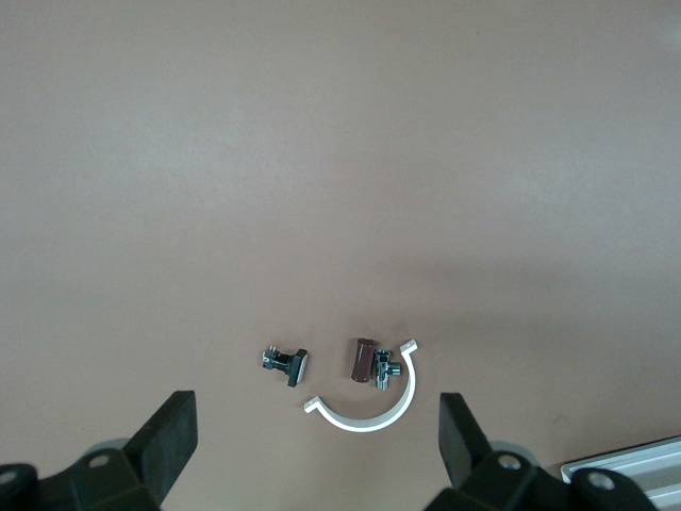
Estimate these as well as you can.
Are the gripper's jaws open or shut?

Open, with a wide gap

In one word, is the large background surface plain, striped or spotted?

Plain

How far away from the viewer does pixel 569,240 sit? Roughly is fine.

621 millimeters.

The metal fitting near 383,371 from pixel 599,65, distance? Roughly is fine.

545 millimeters.

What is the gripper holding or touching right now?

The gripper isn't holding or touching anything.

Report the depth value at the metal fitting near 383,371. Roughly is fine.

623 millimeters.

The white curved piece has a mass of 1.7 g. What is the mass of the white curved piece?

The white curved piece has a mass of 1.7 g.

